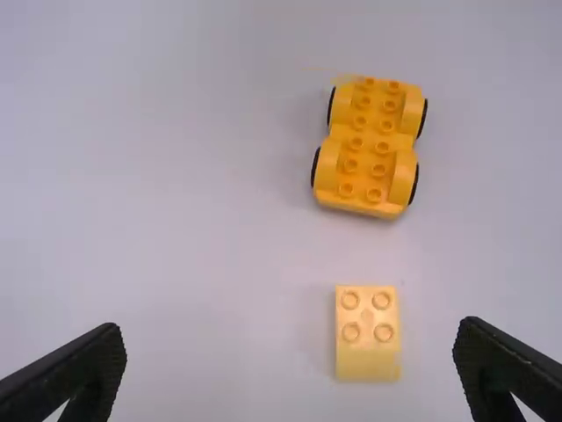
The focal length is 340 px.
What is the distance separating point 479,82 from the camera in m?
0.248

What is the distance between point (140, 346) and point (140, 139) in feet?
0.481

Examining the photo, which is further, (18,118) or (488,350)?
(18,118)

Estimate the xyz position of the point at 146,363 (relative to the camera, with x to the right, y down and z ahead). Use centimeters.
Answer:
(-8.2, 8.6, 19.5)

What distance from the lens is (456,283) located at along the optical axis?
198 millimetres

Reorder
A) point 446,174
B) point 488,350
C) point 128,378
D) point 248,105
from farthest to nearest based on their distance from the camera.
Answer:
point 248,105 > point 446,174 > point 128,378 > point 488,350

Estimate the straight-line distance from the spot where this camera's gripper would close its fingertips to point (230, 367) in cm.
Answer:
11.4

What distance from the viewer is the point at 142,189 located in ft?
0.783

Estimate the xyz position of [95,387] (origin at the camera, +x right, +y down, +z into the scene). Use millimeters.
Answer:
(-46, 42, 82)

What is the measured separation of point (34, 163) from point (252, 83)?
175mm

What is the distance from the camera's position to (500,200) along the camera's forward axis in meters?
0.214

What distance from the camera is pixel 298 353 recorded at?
7.51 inches

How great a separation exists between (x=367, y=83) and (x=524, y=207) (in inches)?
4.97

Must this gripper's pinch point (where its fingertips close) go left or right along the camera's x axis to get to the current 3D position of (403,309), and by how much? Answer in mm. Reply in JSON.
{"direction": "right", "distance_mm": 65}

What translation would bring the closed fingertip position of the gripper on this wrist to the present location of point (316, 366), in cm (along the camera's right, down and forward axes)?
(1.5, 4.9, 9.3)

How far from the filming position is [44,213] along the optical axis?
0.782ft

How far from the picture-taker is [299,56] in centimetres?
27.1

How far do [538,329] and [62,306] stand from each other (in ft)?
0.915

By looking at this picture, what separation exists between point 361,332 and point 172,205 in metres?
0.145

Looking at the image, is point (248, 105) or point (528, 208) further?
point (248, 105)

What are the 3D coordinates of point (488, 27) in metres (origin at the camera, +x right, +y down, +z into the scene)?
(0.157, -0.146, 0.266)

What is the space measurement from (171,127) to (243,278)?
129 millimetres

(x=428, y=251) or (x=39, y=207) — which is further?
(x=39, y=207)

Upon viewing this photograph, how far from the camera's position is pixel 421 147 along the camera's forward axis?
0.233m

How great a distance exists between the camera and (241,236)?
0.721ft

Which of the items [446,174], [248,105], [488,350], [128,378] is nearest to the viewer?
[488,350]

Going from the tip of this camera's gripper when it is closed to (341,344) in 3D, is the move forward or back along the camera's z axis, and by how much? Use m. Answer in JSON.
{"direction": "forward", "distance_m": 0.078}
